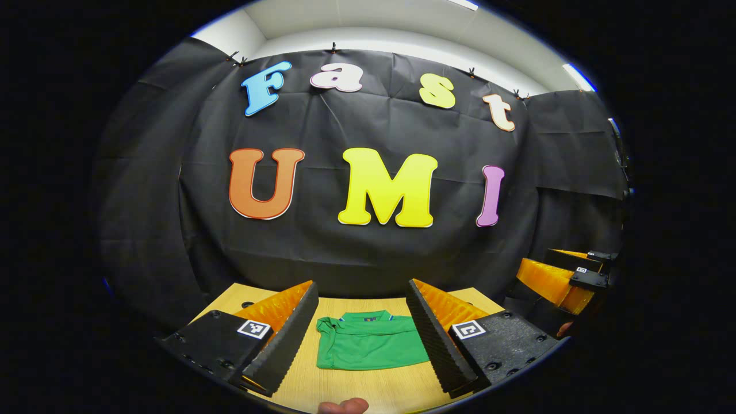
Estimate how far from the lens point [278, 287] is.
593 mm
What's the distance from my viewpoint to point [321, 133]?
572 mm
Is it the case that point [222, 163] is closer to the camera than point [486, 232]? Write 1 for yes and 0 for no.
1
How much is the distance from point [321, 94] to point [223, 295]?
937 mm
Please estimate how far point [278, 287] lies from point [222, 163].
577 mm
